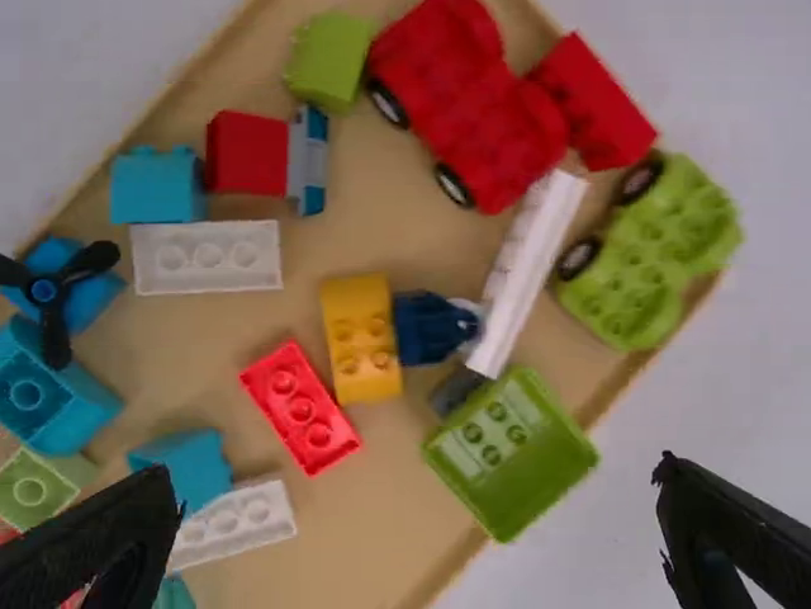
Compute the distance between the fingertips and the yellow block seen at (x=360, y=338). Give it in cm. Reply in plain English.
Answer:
14.7 cm, roughly.
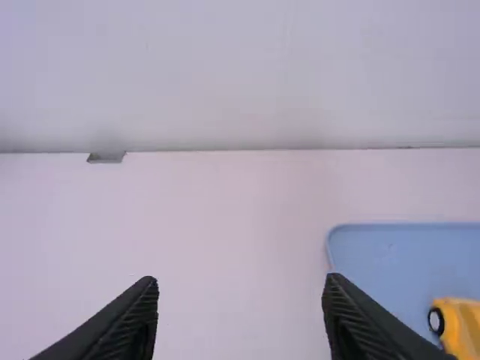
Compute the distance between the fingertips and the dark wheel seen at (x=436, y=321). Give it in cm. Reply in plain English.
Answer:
33.9 cm, roughly.
